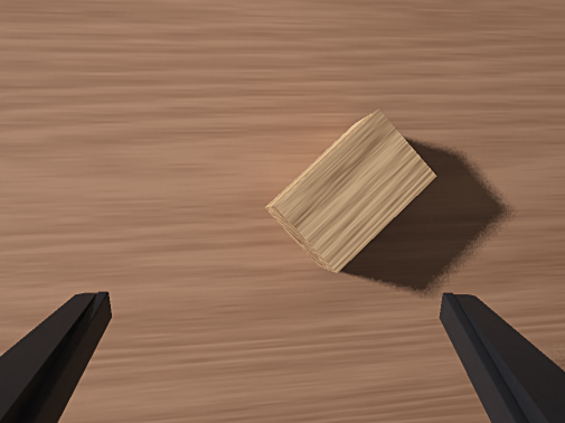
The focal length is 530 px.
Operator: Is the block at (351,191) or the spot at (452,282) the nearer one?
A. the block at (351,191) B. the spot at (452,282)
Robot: A
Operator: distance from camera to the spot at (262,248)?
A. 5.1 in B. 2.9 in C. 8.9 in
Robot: C
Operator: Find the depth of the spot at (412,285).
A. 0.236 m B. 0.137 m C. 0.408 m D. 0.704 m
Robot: A
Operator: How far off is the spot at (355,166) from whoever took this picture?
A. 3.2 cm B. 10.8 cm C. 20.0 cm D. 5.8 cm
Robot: C
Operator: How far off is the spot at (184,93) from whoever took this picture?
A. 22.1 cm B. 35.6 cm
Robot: A
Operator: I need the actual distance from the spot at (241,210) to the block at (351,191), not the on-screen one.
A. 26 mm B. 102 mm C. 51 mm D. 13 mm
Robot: C
